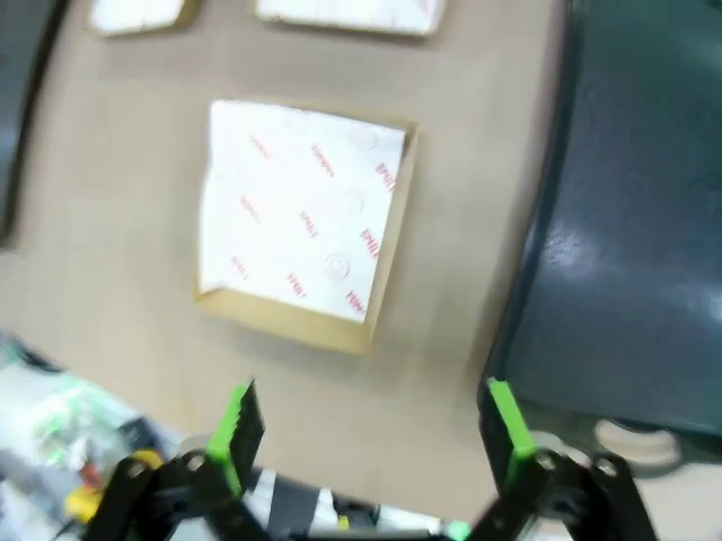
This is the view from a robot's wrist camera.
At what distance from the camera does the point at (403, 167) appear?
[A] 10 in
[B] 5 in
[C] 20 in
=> [A] 10 in
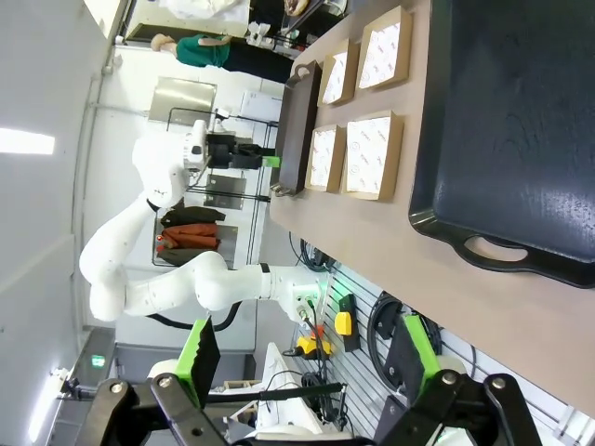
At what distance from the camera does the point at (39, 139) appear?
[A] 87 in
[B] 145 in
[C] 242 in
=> [A] 87 in
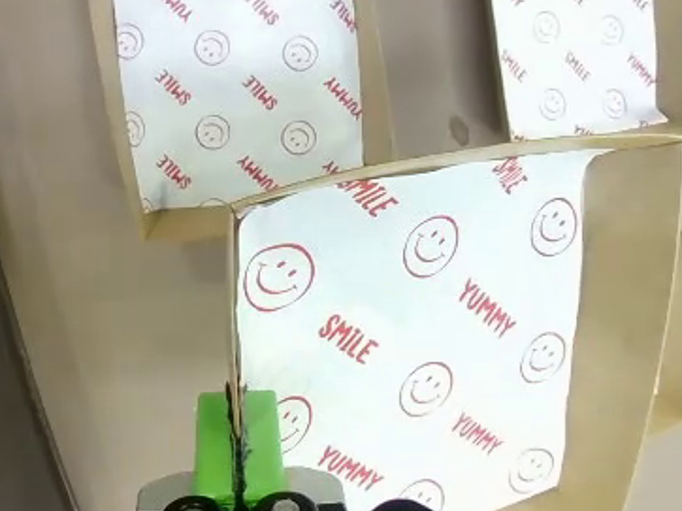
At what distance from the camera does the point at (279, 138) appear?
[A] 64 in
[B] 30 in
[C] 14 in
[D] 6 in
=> [C] 14 in
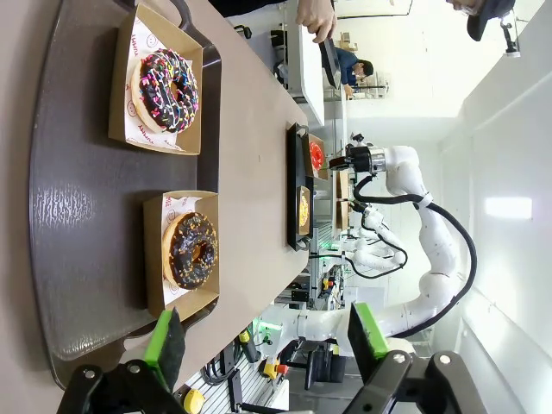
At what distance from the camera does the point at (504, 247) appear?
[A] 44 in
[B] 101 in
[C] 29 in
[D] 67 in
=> [B] 101 in
